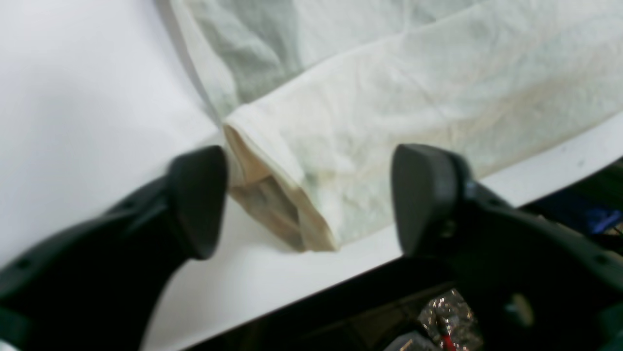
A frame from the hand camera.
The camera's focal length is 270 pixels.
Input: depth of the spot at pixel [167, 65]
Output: 6.9in
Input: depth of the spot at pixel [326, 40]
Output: 6.4in
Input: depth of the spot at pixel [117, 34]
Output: 6.8in
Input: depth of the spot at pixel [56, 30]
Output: 6.9in
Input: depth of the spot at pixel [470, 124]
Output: 7.0in
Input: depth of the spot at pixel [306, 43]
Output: 6.3in
